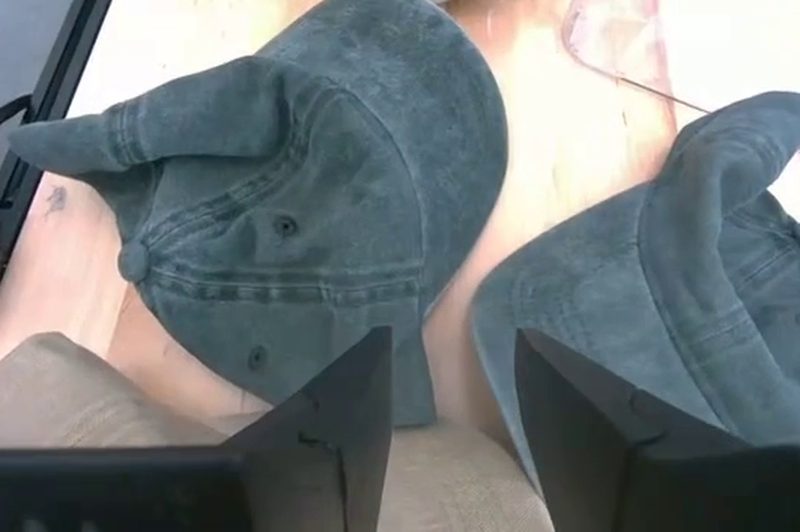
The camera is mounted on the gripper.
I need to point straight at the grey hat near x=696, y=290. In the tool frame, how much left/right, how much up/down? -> It's 10.2 centimetres right and 2.3 centimetres down.
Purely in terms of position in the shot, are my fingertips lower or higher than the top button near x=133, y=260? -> The fingertips are lower in the shot.
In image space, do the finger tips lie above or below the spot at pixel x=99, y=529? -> The finger tips appear above the spot at pixel x=99, y=529 in the photo.
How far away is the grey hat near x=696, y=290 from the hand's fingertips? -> Something like 13.4 centimetres.
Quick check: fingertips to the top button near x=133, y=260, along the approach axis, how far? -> Approx. 9.0 centimetres.
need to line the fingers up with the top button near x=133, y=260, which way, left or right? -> Hmm, left.
